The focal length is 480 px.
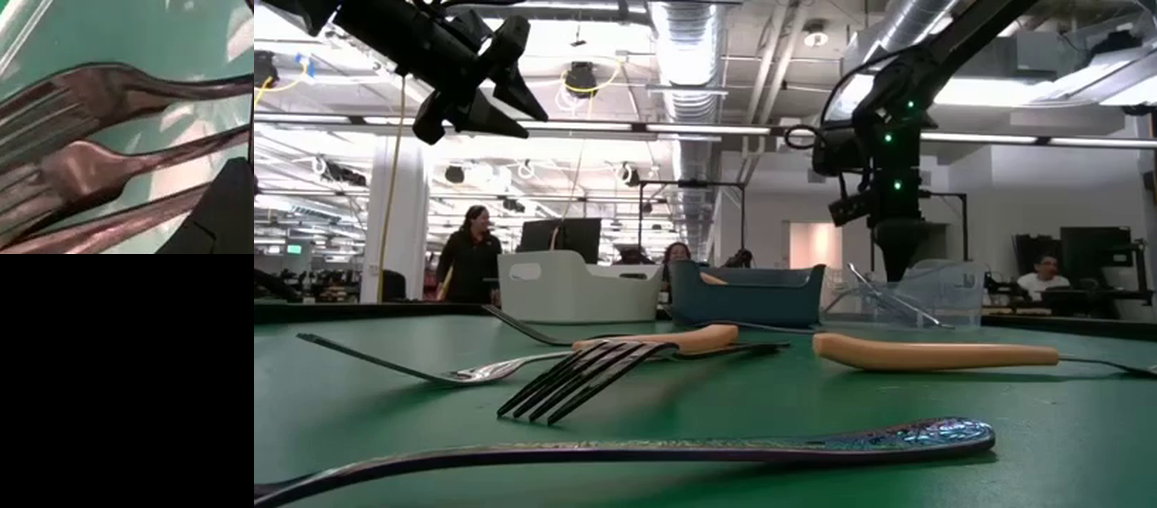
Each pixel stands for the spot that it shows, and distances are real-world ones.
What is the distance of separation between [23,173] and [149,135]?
0.131ft

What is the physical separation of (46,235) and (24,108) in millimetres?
41

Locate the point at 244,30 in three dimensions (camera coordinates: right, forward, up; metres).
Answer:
(0.038, 0.147, 0.031)

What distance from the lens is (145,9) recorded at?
14.1 centimetres

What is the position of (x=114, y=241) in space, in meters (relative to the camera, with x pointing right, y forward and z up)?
(-0.003, 0.151, -0.035)

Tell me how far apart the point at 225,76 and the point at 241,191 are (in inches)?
2.92

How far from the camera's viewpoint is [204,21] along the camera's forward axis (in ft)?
0.475

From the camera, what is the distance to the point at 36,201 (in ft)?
0.492

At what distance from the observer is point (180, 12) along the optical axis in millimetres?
143

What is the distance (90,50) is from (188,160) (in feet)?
0.143

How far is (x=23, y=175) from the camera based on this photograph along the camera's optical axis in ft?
0.484

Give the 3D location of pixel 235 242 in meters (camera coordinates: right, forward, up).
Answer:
(0.015, 0.066, -0.016)

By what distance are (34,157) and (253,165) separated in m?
0.071

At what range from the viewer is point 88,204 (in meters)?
0.149

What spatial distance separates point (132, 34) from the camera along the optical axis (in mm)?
144

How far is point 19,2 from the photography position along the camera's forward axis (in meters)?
0.137

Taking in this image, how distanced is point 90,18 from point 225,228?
0.290 ft

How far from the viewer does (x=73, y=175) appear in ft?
0.475
